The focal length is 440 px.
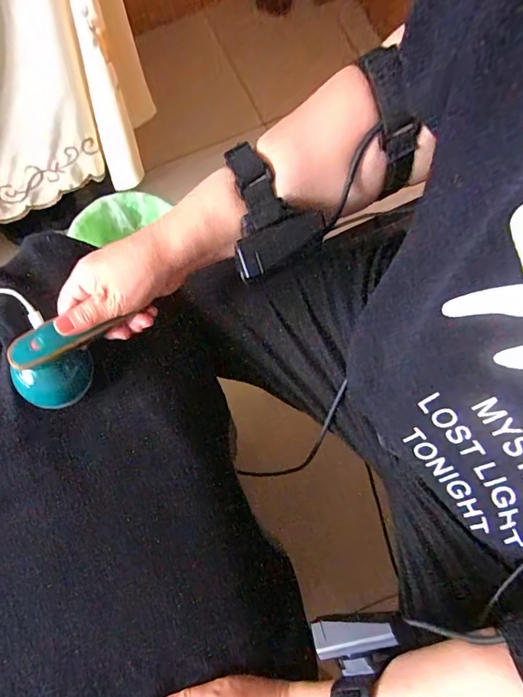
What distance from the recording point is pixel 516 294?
0.985 ft

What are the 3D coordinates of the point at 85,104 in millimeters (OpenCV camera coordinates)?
(-325, -394, 850)

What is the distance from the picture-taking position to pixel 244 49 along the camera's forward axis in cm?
150.2

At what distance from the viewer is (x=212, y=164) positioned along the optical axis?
1495 millimetres

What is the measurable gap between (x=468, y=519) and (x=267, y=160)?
308mm

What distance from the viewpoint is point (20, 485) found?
0.394 meters

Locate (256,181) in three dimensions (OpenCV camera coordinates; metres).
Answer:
(-0.014, -0.113, 0.382)

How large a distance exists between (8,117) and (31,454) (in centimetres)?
69.3

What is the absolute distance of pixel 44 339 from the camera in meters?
0.371

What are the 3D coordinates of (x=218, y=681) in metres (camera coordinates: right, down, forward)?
(-0.038, 0.299, 0.323)

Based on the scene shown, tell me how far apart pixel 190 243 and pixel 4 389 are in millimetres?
240

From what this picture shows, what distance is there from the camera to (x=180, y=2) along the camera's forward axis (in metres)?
1.365

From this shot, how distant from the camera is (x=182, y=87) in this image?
1387 millimetres

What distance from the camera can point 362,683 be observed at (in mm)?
290

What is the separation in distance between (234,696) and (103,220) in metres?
0.884

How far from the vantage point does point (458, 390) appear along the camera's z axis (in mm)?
321
